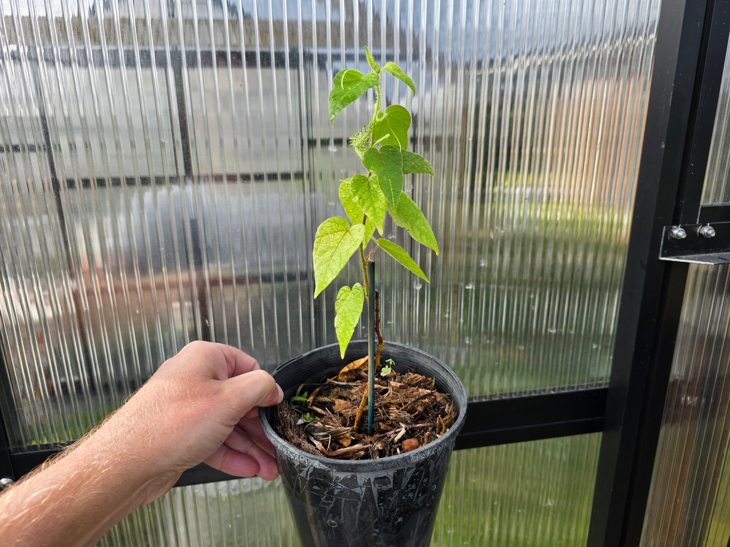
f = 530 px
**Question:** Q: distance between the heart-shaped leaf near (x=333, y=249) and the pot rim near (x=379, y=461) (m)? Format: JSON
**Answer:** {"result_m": 0.176}

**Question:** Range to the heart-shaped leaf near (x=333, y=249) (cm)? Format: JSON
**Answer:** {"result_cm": 42.8}

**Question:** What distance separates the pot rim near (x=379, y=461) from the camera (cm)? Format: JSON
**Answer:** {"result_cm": 43.4}

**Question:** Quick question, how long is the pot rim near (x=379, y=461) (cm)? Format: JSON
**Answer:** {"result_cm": 16.8}

